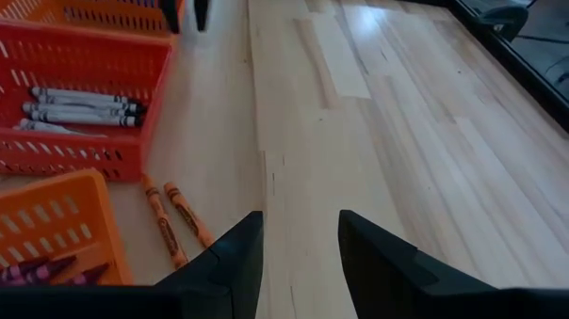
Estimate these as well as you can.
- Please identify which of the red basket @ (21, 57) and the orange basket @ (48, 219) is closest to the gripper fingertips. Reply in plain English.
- The orange basket — that one's closer.
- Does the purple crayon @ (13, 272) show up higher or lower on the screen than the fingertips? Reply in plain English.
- The purple crayon @ (13, 272) is lower in the photo.
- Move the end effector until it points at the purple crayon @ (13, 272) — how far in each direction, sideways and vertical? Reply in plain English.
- That's 15.3 cm left and 5.7 cm down.
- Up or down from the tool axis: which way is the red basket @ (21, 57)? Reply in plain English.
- In the gripper's own frame, the vertical direction toward the red basket @ (21, 57) is up.
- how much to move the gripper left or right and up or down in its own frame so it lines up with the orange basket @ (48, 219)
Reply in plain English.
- In the tool frame, pointing the fingers straight at the orange basket @ (48, 219) calls for a shift of 13.2 cm left and 2.8 cm down.
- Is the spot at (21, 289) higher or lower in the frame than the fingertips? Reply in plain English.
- In the frame, the spot at (21, 289) appears lower than the fingertips.
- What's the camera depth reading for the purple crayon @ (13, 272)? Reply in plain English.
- The camera is 16.9 cm from the purple crayon @ (13, 272).
